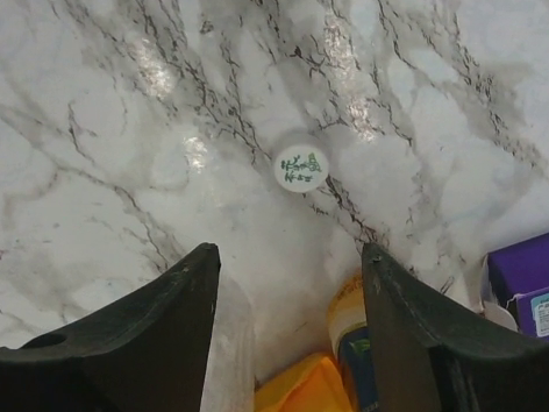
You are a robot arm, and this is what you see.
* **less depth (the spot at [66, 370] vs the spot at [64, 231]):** the spot at [66, 370]
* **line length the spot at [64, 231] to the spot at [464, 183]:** 0.230 m
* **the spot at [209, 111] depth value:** 0.230 m
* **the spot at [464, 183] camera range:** 0.254 m
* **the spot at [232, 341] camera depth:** 0.322 m
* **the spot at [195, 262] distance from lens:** 0.125 m
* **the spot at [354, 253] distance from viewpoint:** 0.281 m
